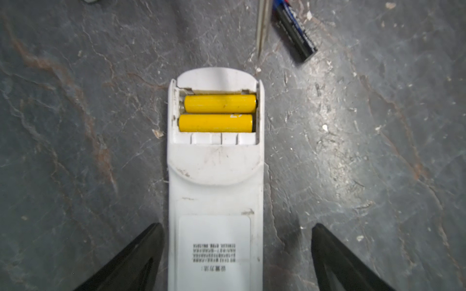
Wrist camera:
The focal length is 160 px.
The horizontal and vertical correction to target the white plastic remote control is 1.1 centimetres to the left and 2.2 centimetres up.
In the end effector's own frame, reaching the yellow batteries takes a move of 0.8 centimetres to the left, 6.3 centimetres up and 3.3 centimetres forward.
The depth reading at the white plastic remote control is 9.2 centimetres.
